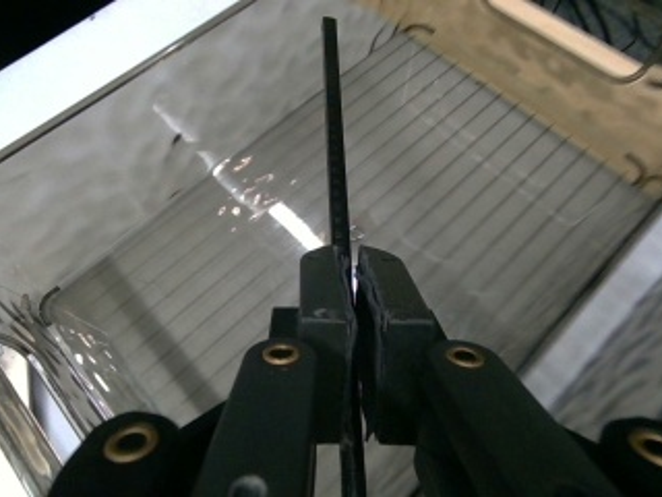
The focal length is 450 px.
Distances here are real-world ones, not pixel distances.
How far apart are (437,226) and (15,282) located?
7.18 inches

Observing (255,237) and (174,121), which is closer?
(174,121)

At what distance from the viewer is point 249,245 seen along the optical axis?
0.676ft

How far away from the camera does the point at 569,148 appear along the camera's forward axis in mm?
228

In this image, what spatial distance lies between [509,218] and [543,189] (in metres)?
0.023

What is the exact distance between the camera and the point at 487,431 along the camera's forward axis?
0.179 feet

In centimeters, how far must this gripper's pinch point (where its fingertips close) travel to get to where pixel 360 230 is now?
9.9

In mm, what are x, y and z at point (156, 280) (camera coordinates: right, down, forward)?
(-80, 15, 200)

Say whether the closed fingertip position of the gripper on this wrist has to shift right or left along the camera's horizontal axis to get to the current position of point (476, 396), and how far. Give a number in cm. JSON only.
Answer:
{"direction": "right", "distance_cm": 1.8}

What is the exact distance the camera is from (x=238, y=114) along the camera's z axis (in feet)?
0.685

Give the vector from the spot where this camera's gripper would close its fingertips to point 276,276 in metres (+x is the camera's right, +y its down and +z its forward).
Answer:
(-0.026, 0.006, 0.087)

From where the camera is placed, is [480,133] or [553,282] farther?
[480,133]

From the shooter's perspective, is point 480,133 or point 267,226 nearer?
point 267,226

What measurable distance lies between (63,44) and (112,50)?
1.31 inches

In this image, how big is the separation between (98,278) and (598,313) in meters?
0.219

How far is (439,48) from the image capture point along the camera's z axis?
0.254 meters

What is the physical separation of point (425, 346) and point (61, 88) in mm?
266

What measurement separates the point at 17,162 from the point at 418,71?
197 mm

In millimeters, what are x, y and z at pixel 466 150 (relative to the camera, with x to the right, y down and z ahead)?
(67, -49, 227)

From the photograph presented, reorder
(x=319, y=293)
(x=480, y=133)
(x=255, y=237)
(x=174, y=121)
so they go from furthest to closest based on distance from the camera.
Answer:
(x=480, y=133) > (x=255, y=237) > (x=174, y=121) > (x=319, y=293)

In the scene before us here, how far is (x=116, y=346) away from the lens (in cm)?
18.8

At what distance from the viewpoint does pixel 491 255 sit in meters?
0.204

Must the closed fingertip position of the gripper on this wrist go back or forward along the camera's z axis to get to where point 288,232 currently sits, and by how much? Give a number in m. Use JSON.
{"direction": "forward", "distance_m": 0.096}

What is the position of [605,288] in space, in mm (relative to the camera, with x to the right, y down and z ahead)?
(117, 17, 199)

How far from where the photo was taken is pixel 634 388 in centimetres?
18.3

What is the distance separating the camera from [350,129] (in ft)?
0.762

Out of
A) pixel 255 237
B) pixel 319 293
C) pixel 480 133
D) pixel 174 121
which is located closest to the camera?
pixel 319 293
